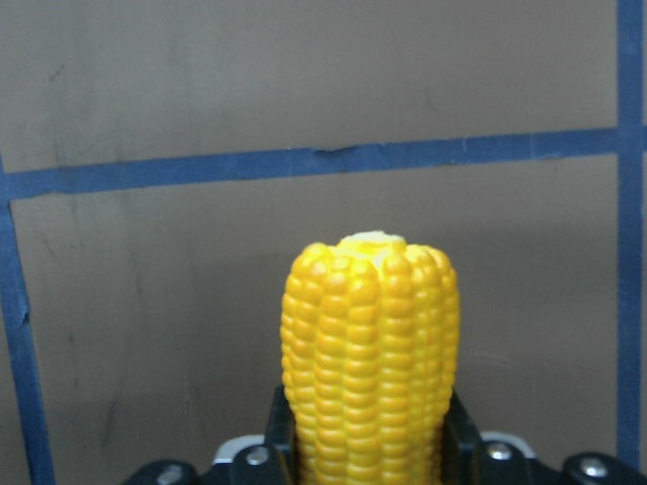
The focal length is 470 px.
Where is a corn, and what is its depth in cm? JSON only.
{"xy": [369, 317], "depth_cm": 11.5}
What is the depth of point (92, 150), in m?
0.174
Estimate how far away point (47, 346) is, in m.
0.182
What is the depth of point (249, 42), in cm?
17.0
